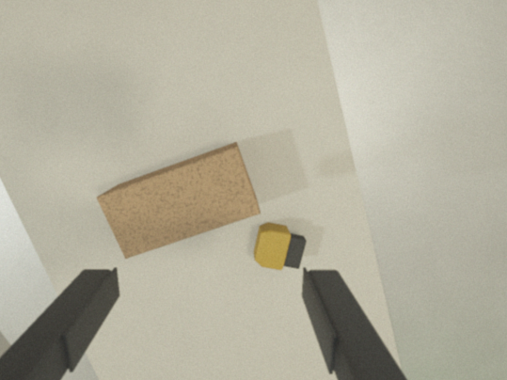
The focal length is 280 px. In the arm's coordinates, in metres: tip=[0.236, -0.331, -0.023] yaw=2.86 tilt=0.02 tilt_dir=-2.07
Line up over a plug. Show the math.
Plug: pixel (278, 246)
Spot straight below the gripper: (219, 217)
Error right in the picture ≈ 0.042 m
Error up in the picture ≈ -0.030 m
Picture right, in the arm's axes = (cos(yaw), sin(yaw)) = (cos(2.86), sin(2.86)) = (-0.961, 0.278)
Picture up, in the arm's axes = (-sin(yaw), cos(yaw)) = (-0.278, -0.961)
Move = error right · picture right + error up · picture up = 0.042 · (-0.961, 0.278) + (-0.030) · (-0.278, -0.961) = (-0.032, 0.041) m
New position = tip + move = (0.236, -0.331) + (-0.032, 0.041) = (0.204, -0.290) m
Distance to move = √((-0.032)² + 0.041²) = 0.052 m
Lined up to begin with (within 0.02 m)? 0.052 ≥ 0.02, so no
